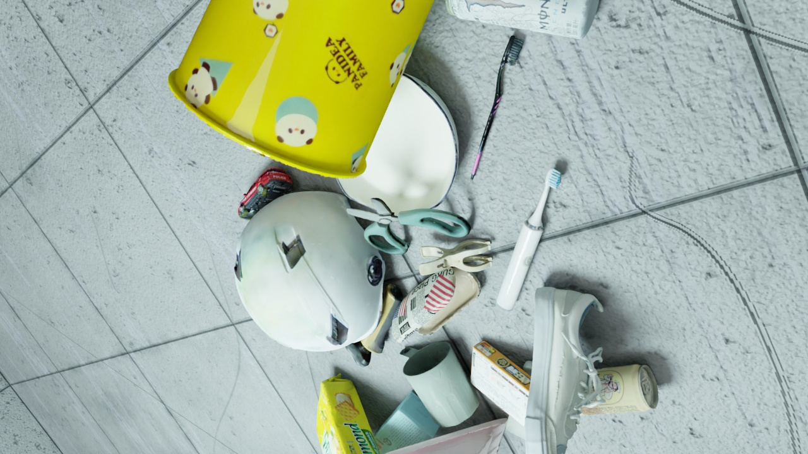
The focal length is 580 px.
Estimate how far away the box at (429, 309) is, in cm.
83.5
